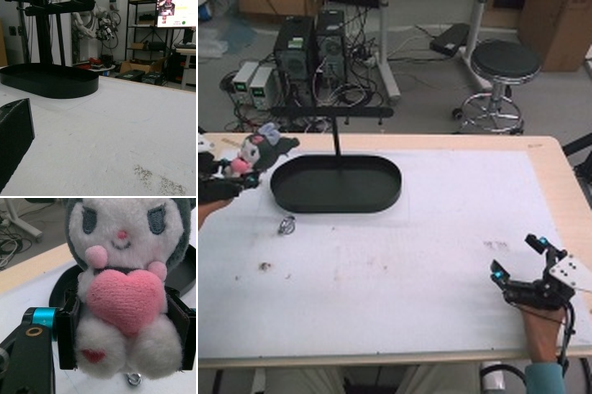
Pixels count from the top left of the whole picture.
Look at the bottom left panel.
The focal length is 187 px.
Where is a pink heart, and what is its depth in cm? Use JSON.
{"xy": [125, 300], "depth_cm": 7.1}
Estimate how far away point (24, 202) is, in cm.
201.9
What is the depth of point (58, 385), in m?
0.23
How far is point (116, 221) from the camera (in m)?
0.08
